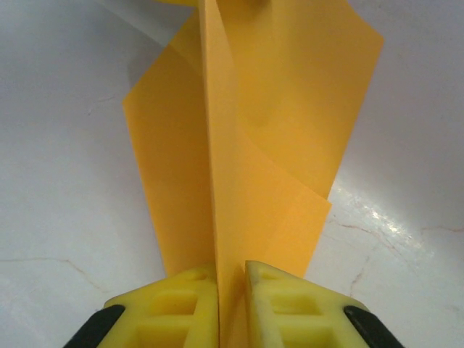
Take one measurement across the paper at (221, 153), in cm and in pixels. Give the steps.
Physical size ≈ 9.2 cm
Endpoints: (128, 123), (329, 188)
Apparent size = √((329 − 128)² + (188 − 123)²) = 211 px
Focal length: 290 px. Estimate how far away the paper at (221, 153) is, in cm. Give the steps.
Distance from the camera = focal length × physical size ÷ apparent size = 290 × 9.2 ÷ 211 = 12.6 cm
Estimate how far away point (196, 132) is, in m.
0.124
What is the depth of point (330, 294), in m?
0.069
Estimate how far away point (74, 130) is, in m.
0.124
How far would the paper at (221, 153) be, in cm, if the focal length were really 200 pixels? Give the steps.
Distance from the camera = focal length × physical size ÷ apparent size = 200 × 9.2 ÷ 211 = 8.7 cm
